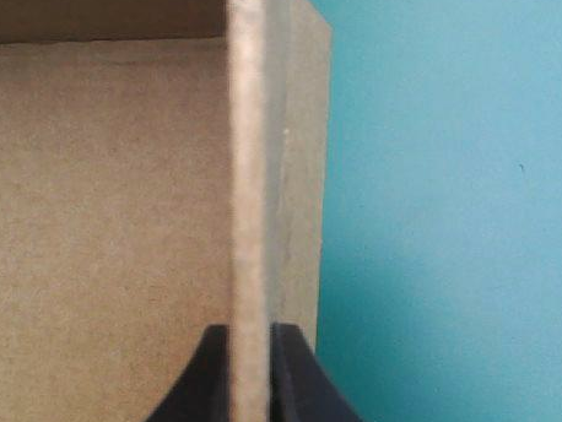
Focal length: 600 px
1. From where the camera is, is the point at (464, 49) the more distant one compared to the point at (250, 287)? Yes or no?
yes
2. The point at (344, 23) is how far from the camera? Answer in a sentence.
The point at (344, 23) sits about 388 millimeters away.
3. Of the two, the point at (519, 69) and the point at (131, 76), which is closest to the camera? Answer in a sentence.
It looks like the point at (131, 76) is nearer.
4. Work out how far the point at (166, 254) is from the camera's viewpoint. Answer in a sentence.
It's 177 millimeters away.
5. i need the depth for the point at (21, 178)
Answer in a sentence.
The camera is 181 millimeters from the point at (21, 178).
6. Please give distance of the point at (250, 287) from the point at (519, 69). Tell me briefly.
312 millimeters or so.
